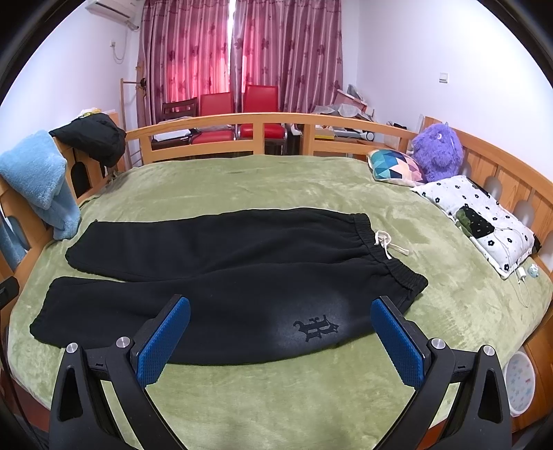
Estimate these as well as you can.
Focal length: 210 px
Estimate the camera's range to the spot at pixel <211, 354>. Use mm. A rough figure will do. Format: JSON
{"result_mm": 284}
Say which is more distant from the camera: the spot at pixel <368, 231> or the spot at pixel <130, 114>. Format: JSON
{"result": "spot at pixel <130, 114>"}
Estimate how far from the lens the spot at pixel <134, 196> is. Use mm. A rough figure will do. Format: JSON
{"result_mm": 748}
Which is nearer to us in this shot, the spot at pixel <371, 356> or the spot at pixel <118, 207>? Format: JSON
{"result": "spot at pixel <371, 356>"}
